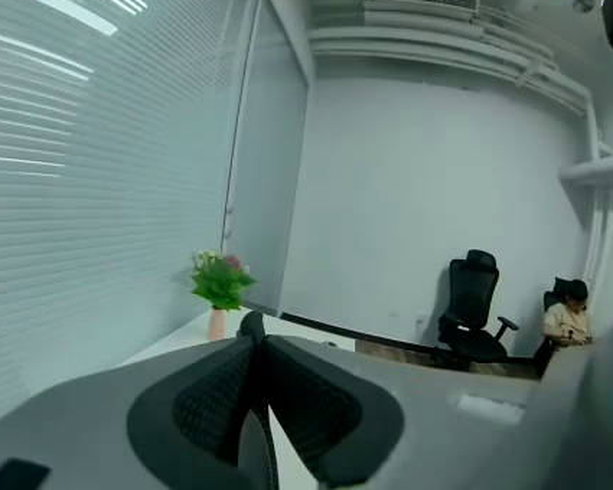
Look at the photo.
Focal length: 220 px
<question>distance camera the spot at (120, 146)
In centimetres, please. Roughly is fine. Digits only.</question>
<answer>37</answer>
<question>If you measured from the camera, would the spot at (427, 211) or the spot at (230, 94) be closer?</question>
<answer>spot at (230, 94)</answer>
<question>How far into the scene is the spot at (228, 43), counting from the camera in centimetres? Roughly is fine. Digits only.</question>
<answer>64</answer>
